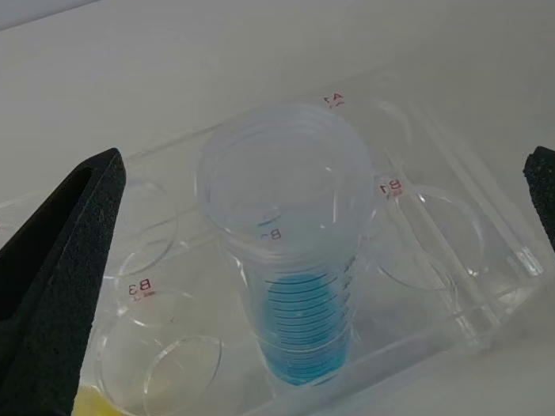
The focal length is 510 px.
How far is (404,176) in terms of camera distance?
0.232 metres

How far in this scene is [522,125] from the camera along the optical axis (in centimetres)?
24.2

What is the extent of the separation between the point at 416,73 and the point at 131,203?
0.157 m

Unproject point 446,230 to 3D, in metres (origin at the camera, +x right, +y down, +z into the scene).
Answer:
(0.073, 0.010, 0.218)

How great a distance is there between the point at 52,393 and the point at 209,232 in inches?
5.67

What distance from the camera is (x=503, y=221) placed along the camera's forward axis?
0.219 m

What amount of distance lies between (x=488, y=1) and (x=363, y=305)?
0.648ft

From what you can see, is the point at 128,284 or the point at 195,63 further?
the point at 195,63

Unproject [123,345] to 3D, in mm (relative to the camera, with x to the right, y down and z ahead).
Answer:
(-59, 53, 202)

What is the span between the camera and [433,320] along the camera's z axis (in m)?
0.200

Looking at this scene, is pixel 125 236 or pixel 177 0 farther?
pixel 177 0

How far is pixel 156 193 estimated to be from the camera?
0.773 ft

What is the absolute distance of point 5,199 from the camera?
9.40 inches

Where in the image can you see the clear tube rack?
(483, 294)

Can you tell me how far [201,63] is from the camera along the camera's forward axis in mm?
273

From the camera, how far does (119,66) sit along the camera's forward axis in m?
0.275

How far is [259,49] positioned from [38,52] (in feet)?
0.407

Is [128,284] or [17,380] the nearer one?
[17,380]
